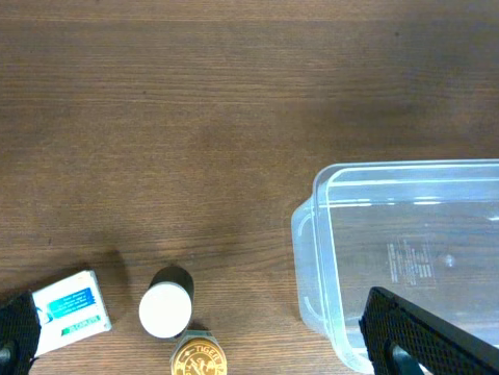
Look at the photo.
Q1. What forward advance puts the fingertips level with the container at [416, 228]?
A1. 20.5 cm

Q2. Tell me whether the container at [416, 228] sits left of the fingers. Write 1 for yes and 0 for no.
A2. 0

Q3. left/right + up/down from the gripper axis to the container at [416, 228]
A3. 20.7 cm to the right and 10.6 cm down

